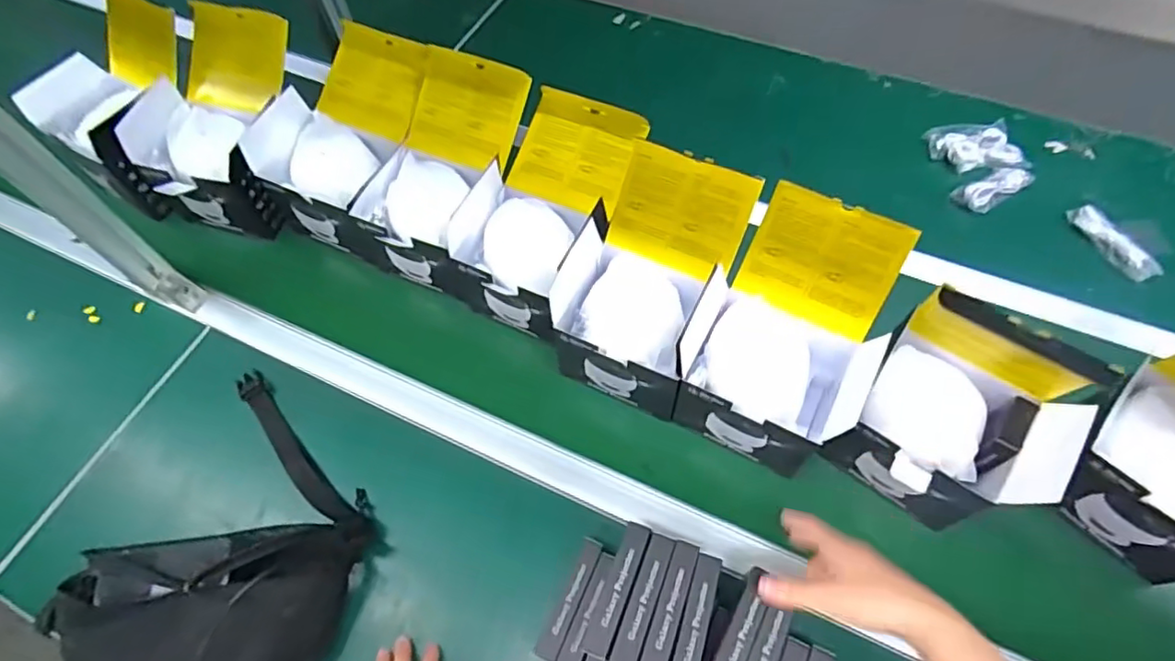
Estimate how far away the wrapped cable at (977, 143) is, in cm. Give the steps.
Endpoints: (928, 157), (1021, 149)
Physical size ≈ 13.3 cm
Apparent size = √((1021 − 928)² + (157 − 149)²) = 93 px
Focal length ≈ 600 px
Distance from the camera = focal length × physical size / apparent size = 600 × 13.3 / 93 = 85.8 cm
